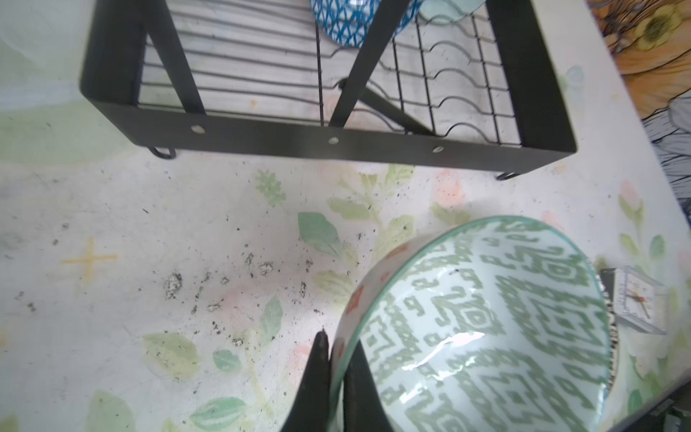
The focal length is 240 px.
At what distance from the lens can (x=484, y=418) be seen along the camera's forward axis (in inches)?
4.78

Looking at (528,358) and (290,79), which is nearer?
(528,358)

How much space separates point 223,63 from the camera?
238mm

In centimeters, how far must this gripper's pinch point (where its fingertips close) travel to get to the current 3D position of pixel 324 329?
12.8

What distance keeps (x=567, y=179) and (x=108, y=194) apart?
0.530 meters

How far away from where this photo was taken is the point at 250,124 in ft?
0.545

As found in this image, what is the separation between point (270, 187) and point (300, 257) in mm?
66

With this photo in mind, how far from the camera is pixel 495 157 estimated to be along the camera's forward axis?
237 millimetres

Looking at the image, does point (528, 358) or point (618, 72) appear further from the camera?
point (618, 72)

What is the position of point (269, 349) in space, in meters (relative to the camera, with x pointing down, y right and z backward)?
(0.107, -0.055, -0.197)

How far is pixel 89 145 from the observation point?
195 mm

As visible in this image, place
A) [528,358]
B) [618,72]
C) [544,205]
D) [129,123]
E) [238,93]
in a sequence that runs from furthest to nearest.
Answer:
1. [618,72]
2. [544,205]
3. [238,93]
4. [129,123]
5. [528,358]

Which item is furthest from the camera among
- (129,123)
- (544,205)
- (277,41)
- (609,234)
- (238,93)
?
(609,234)

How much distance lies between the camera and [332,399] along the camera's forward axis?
0.214 ft

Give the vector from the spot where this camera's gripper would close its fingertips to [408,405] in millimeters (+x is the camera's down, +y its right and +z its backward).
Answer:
(41, 37, -27)

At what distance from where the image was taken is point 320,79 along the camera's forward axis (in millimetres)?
254

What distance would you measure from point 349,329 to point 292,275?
0.481 ft

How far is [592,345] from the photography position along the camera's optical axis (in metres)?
0.111

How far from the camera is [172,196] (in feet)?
0.667

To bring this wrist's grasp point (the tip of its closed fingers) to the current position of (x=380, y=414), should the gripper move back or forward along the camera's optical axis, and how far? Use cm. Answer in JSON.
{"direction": "back", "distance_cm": 3.5}

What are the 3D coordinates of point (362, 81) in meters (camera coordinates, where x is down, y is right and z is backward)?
(-0.069, 0.015, -0.141)

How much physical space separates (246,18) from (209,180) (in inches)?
6.65

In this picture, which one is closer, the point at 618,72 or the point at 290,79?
the point at 290,79

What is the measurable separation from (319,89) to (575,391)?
274 millimetres

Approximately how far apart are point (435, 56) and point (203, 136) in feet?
0.922

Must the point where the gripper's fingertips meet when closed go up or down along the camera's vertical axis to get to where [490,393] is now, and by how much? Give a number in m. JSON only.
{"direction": "down", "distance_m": 0.039}

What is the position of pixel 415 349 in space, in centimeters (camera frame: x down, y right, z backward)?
(7.0, 4.1, -12.8)
